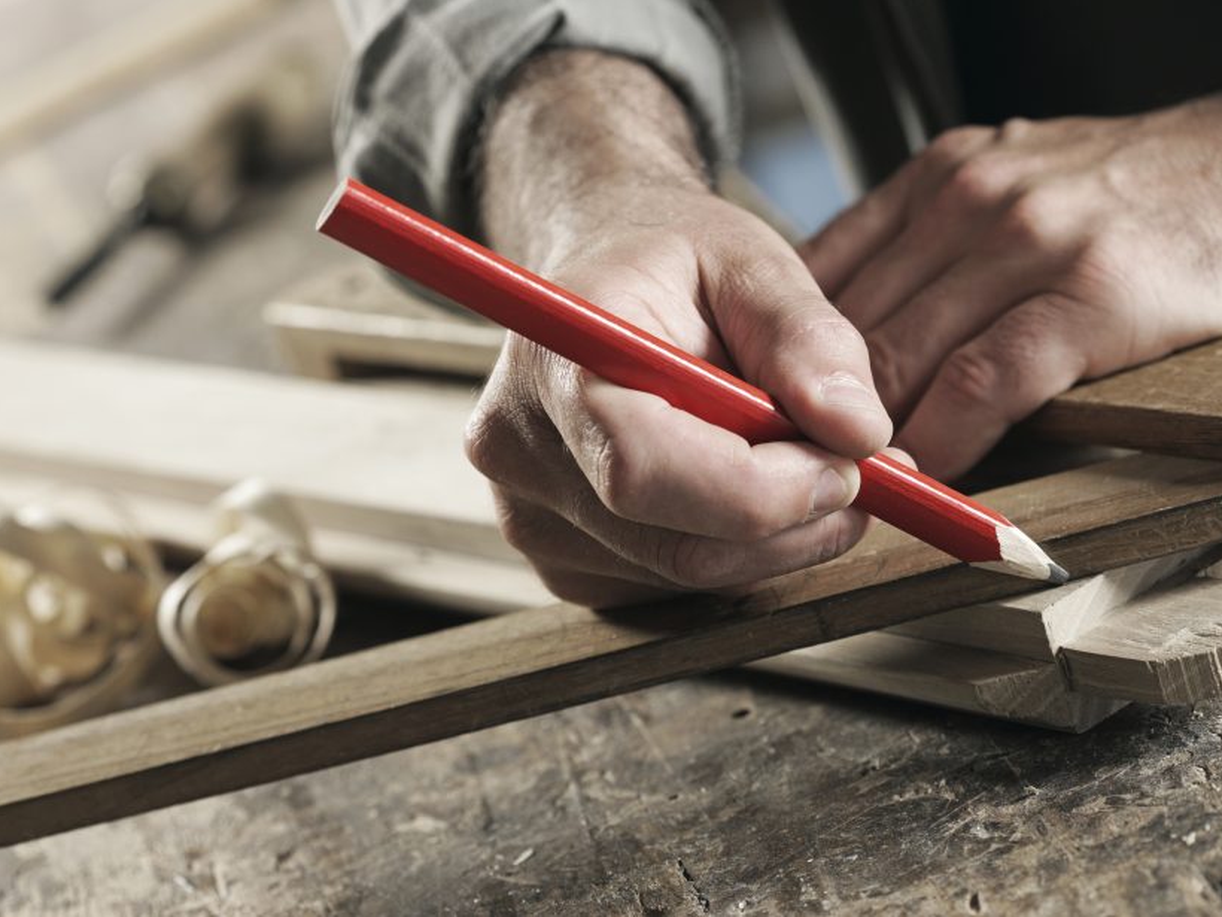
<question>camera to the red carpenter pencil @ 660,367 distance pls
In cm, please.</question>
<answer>44.9 cm</answer>
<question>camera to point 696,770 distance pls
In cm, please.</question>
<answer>51.8 cm</answer>
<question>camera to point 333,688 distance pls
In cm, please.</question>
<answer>50.9 cm</answer>
